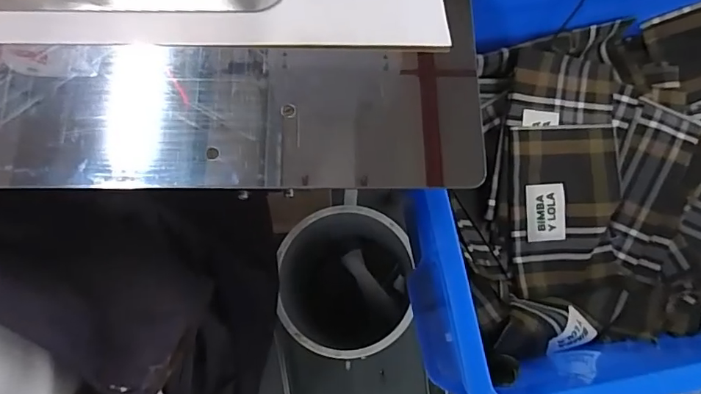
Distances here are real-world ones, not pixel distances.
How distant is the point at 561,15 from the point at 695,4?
0.16m

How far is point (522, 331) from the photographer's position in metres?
0.44

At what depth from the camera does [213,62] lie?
31.7 cm

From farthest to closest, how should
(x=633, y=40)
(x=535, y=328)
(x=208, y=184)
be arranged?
(x=633, y=40), (x=535, y=328), (x=208, y=184)

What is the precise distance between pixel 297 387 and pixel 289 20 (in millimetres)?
939

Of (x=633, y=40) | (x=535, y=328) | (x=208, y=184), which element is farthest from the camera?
(x=633, y=40)

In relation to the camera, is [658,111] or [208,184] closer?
[208,184]

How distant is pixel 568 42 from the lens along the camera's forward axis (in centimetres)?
50.5

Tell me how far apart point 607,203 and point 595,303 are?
0.355 feet

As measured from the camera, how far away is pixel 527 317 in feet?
1.50

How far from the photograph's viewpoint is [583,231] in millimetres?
513

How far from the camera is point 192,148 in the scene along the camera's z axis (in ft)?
0.99

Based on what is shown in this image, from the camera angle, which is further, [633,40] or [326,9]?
[633,40]

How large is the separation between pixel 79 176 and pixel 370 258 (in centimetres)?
79.9

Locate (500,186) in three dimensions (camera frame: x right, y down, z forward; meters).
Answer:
(0.155, -0.011, 0.502)

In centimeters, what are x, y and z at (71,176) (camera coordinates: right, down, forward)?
(-16.9, -1.2, 29.4)

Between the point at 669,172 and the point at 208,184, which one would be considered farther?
the point at 669,172

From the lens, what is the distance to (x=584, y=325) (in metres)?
0.50

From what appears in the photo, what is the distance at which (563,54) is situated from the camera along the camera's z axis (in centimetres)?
50.4

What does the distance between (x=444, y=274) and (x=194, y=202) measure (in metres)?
0.25

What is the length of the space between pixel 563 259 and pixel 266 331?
0.32 metres

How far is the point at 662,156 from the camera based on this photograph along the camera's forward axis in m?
0.51

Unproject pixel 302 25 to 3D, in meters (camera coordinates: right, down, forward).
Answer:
(-0.032, -0.113, 0.321)
